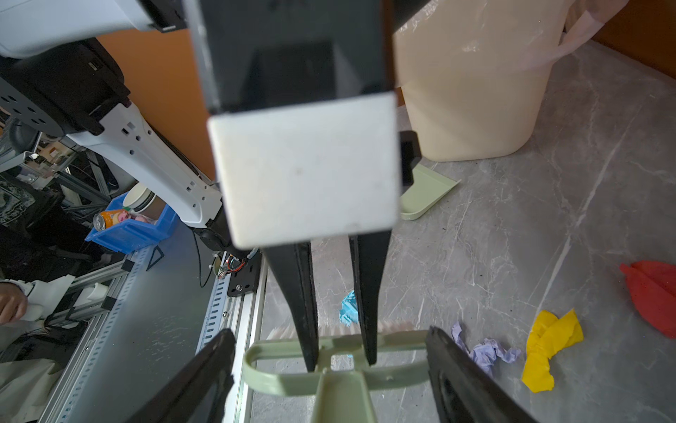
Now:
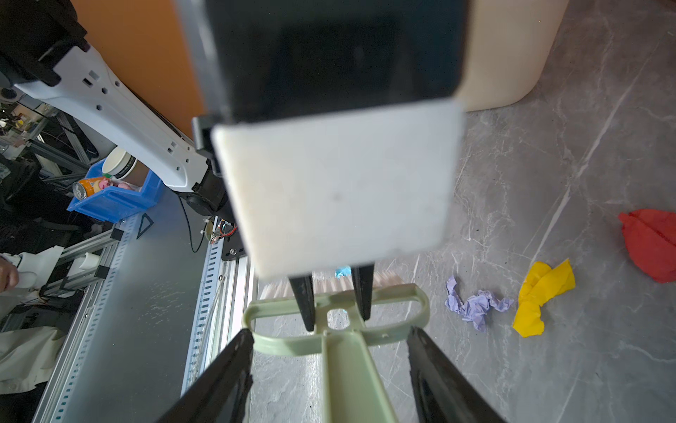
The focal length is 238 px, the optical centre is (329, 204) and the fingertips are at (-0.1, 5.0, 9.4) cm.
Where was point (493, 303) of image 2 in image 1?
[500, 353]
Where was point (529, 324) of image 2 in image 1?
[539, 378]
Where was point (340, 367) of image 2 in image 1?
[335, 408]
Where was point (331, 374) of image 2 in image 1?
[324, 413]
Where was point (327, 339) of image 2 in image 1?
[325, 377]
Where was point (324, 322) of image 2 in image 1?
[326, 364]
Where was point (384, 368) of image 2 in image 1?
[388, 420]
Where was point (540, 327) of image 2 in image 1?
[550, 382]
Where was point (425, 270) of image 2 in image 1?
[430, 314]
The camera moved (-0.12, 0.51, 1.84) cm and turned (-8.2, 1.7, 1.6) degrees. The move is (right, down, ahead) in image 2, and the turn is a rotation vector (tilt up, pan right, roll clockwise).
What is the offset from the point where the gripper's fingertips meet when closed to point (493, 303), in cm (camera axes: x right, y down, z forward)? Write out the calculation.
Match in image 1: (500, 353)
Lens distortion: small
Corrected for the turn = (500, 353) rotated by (8.2, -1.7, -1.6) degrees = (481, 303)
Shift in x = 481 - 493 = -12 px
Pixels from centre = 481 - 329 = 152 px
Depth = (focal length * move right - pixels from centre * move ahead) / shift = (238 * (-0.12) - 152 * 1.84) / (-12) = (-28.56 - 279.68) / (-12) = -308.24 / (-12) = 25.7 cm
Right of the camera: about 17.8 cm
Down from the camera: about 10.1 cm
From the fingertips = (right, down, depth) - fingertips = (17.8, 10.1, 25.7) - (-0.1, 5.0, 9.4) = (17.9, 5.1, 16.3) cm
Between the fingers? no
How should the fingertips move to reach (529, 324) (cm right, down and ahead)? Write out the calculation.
Match in image 1: (539, 378)
Lens distortion: small
Corrected for the turn = (539, 378) rotated by (8.2, -1.7, -1.6) degrees = (514, 322)
Shift in x = 514 - 529 = -15 px
Pixels from centre = 514 - 329 = 185 px
Depth = (focal length * move right - pixels from centre * move ahead) / shift = (238 * (-0.12) - 185 * 1.84) / (-15) = (-28.56 - 340.4) / (-15) = -368.96 / (-15) = 24.6 cm
Right of the camera: about 20.8 cm
Down from the camera: about 11.7 cm
From the fingertips = (right, down, depth) - fingertips = (20.8, 11.7, 24.6) - (-0.1, 5.0, 9.4) = (20.9, 6.7, 15.2) cm
Between the fingers? no
